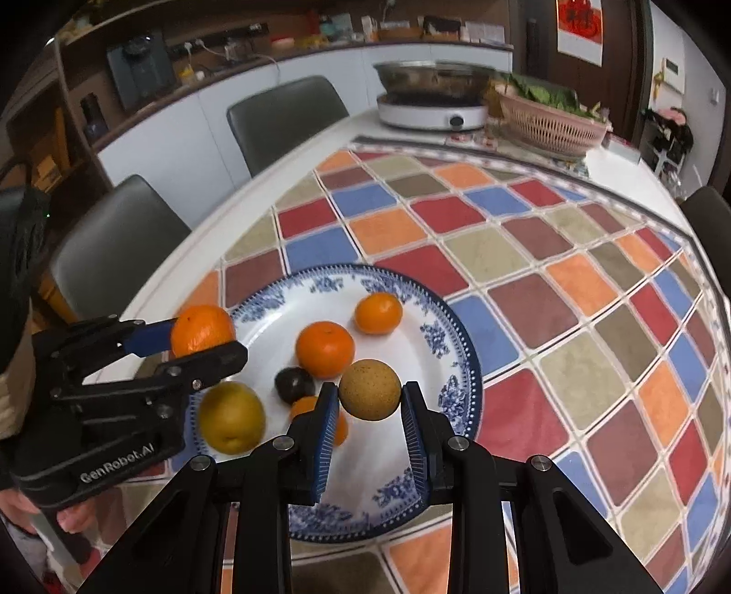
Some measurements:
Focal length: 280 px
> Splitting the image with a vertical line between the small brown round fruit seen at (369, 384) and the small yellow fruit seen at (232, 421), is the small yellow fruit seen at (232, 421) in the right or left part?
Left.
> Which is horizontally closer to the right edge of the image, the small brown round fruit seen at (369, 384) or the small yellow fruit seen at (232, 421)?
The small brown round fruit.
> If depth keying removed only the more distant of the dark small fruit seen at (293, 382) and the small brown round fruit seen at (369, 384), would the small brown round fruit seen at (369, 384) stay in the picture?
Yes.
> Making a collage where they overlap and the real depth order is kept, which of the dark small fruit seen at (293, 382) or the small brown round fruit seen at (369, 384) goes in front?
The small brown round fruit.
